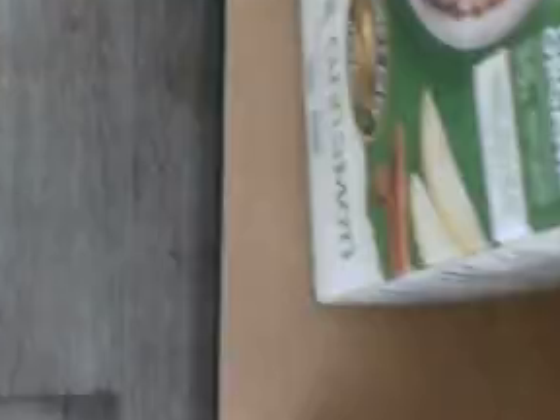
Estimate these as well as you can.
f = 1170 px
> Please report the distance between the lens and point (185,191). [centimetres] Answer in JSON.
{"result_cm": 46.7}
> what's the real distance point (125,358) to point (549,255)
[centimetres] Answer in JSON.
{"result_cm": 24.2}
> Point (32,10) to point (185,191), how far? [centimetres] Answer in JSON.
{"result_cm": 9.6}
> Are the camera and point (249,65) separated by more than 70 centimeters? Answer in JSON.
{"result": false}
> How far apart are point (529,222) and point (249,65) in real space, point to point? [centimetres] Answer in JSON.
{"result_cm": 19.1}
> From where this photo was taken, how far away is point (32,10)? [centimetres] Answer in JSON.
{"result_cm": 46.9}
